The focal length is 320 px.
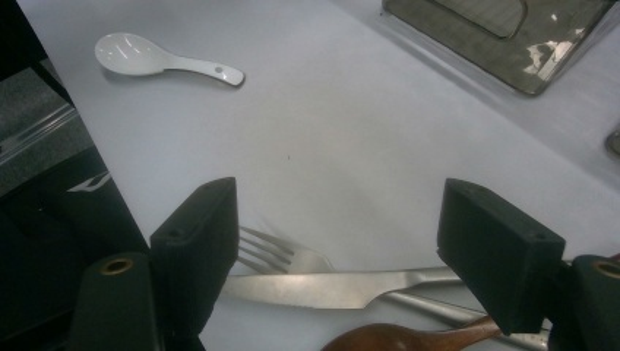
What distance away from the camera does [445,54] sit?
251 mm

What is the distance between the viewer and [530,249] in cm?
6.6

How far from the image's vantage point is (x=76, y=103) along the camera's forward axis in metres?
0.277

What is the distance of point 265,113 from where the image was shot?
24.7cm

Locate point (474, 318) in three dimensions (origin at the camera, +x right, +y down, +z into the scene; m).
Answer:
(0.086, 0.075, 0.165)

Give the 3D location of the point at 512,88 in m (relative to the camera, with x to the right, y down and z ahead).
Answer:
(0.147, -0.063, 0.229)

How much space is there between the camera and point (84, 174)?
35.5cm

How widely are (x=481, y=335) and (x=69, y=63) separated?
1.287 feet

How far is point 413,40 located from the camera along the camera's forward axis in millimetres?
263

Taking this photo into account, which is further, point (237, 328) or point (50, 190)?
point (50, 190)

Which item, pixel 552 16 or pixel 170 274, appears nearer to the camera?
pixel 170 274

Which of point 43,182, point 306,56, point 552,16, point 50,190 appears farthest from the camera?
point 43,182

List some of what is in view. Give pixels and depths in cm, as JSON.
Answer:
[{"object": "white ceramic spoon", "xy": [148, 60], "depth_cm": 27.6}, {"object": "wooden spoon", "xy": [395, 337], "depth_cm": 15.4}, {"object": "fork", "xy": [274, 253], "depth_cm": 19.2}, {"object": "knife", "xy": [344, 285], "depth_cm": 17.6}]

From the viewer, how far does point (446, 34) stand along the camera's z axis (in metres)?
0.242

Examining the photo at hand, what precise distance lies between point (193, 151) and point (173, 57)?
0.098m

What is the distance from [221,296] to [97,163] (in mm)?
267

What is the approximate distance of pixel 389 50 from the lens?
26.1cm

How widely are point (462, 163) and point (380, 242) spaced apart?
7.8cm
